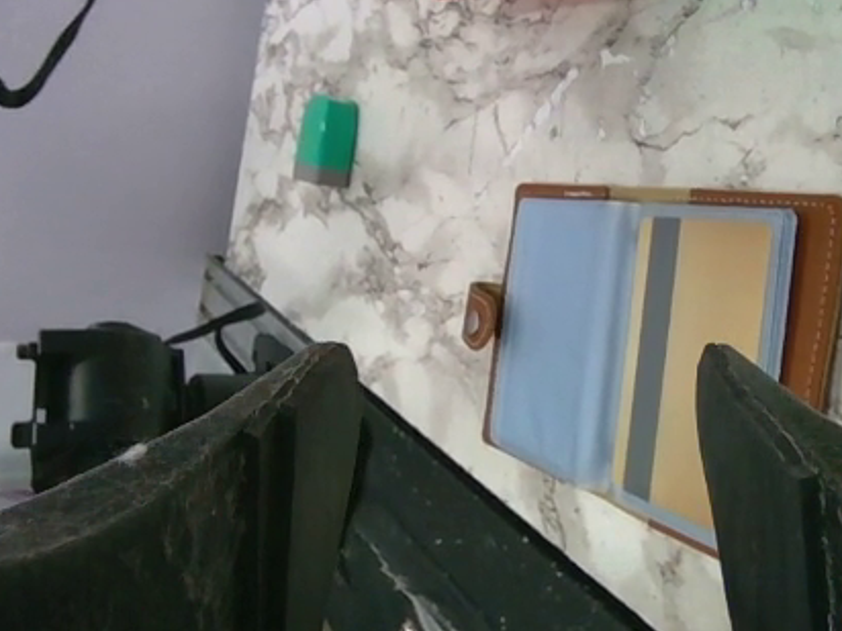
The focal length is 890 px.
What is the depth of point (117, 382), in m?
0.452
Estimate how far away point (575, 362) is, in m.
0.298
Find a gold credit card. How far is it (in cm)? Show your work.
Pixel: (704, 258)
Opposite edges: (674, 513), (708, 219)
Apparent span = sqrt((708 - 674)^2 + (513 - 219)^2) = 296 px
Physical span ≈ 8.5 cm
Distance = focal length * physical span / apparent span = 890 * 8.5 / 296 = 25.6 cm
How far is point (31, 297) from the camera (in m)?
0.704
